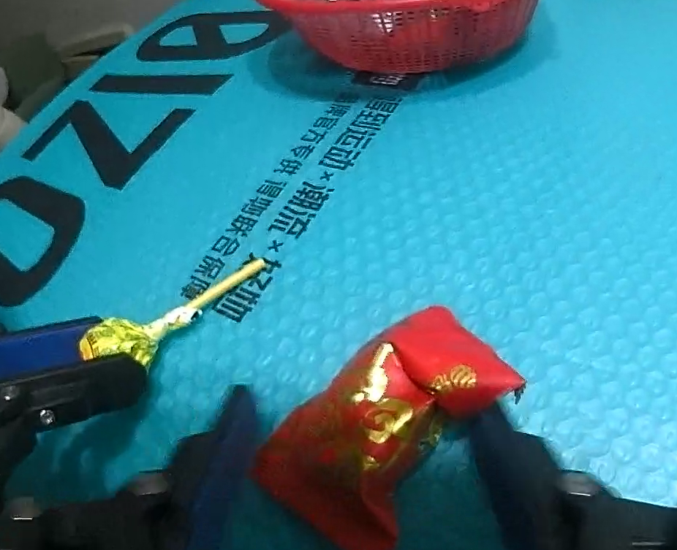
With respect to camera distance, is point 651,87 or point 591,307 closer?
point 591,307

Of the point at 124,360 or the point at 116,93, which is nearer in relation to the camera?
the point at 124,360

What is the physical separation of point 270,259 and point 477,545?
0.403 feet

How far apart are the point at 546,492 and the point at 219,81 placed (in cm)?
28.9

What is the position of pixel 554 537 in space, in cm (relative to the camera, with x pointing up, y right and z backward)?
(-4.5, 3.6, -6.0)

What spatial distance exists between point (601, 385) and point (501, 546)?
54mm

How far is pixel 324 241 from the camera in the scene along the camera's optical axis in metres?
0.171

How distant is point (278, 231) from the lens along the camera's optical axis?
0.179 metres

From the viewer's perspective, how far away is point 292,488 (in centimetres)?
11.0

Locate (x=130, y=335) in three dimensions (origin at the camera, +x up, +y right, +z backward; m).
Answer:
(-0.021, -0.073, -0.145)

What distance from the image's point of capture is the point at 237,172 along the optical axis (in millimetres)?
208

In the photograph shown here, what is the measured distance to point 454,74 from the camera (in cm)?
21.6

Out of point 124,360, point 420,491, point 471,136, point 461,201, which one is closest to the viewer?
point 420,491

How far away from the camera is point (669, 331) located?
11.2 cm

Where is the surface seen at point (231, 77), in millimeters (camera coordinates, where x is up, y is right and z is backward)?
(131, -72, -272)

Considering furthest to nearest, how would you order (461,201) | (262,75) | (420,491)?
(262,75), (461,201), (420,491)

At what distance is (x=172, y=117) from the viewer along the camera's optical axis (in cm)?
26.0

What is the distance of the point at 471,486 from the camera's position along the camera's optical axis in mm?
108

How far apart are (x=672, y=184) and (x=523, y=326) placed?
0.092m

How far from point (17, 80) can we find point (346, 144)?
1.197 metres

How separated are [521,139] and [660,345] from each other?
0.345 feet

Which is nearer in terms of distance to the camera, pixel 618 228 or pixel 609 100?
pixel 618 228

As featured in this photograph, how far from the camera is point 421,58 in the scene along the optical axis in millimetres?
201
